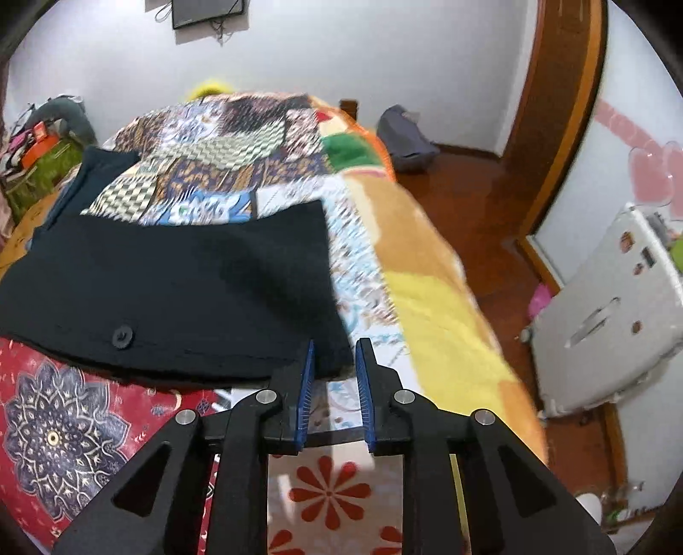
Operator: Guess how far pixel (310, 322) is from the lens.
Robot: 15.4 centimeters
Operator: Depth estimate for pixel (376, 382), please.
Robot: 8.9 centimeters
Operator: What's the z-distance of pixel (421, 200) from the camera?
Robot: 125.9 centimeters
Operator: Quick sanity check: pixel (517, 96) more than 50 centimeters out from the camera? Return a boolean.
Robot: True
